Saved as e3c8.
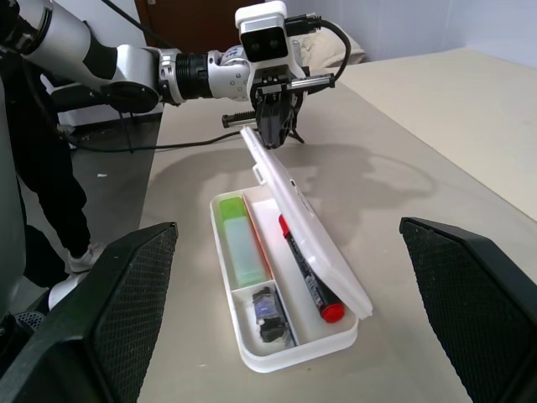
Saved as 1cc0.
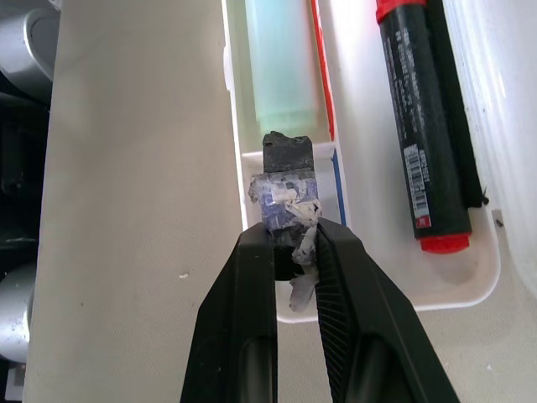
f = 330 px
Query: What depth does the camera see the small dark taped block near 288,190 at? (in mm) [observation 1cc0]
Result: About 95 millimeters
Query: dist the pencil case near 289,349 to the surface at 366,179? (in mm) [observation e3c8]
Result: About 233 millimeters
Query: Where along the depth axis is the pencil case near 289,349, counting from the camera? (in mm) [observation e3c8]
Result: About 217 millimeters
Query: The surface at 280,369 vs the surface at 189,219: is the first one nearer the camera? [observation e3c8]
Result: Yes
